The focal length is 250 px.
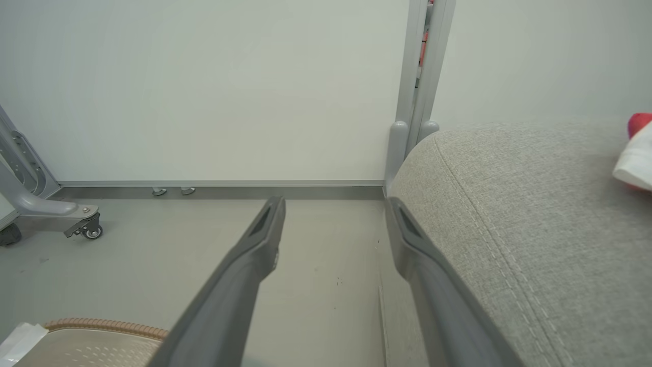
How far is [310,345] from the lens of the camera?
1.319 feet

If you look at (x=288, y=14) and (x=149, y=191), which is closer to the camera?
(x=288, y=14)

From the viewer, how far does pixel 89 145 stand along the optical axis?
61.7cm

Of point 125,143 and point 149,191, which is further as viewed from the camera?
point 149,191

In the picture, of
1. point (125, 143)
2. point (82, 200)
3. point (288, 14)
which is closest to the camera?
point (288, 14)

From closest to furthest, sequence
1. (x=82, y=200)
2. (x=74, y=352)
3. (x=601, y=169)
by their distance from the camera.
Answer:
1. (x=601, y=169)
2. (x=74, y=352)
3. (x=82, y=200)

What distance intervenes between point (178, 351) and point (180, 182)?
0.722 meters

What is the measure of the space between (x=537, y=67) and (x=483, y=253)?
1.752ft

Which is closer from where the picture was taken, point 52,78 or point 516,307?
point 516,307

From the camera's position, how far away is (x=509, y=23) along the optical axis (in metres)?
0.443

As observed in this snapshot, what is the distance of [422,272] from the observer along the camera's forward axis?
0.075 meters

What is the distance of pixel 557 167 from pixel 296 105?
464 mm

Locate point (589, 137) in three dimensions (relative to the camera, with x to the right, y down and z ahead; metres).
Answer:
(0.228, -0.039, 0.205)

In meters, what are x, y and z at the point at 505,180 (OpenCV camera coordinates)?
(0.136, -0.001, 0.186)

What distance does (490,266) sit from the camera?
14.8cm

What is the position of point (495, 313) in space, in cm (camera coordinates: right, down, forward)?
(9.2, 7.0, 13.1)

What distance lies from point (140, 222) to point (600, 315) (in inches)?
32.58

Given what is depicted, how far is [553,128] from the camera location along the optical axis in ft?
0.751

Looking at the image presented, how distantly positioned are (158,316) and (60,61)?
0.572 metres

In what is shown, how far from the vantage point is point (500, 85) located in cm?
50.3

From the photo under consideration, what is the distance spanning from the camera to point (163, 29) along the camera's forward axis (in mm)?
469

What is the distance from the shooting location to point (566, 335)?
0.105 m

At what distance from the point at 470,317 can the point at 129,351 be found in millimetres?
422
